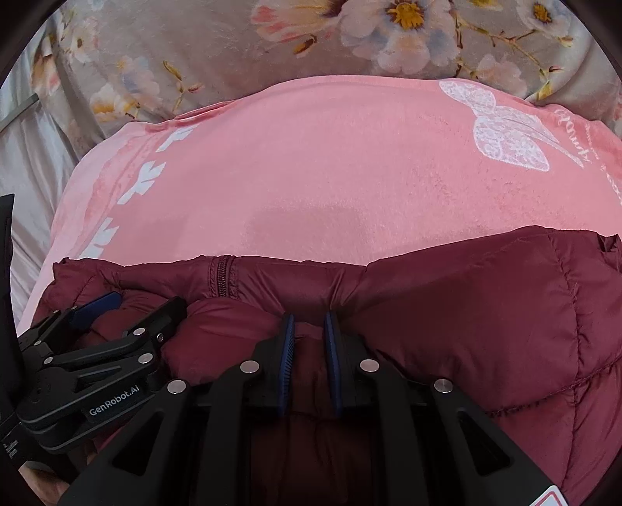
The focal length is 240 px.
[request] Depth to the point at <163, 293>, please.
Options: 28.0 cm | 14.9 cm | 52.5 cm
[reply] 14.9 cm
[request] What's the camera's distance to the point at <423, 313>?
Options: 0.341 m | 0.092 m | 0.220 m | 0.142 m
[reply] 0.092 m
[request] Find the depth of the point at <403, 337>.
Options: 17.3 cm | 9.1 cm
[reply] 9.1 cm
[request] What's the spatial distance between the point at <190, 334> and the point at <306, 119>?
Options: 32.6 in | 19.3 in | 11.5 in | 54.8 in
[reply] 11.5 in
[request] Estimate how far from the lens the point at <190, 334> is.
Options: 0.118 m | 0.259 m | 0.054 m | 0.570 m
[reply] 0.118 m
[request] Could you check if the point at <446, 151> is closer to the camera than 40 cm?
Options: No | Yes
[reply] Yes
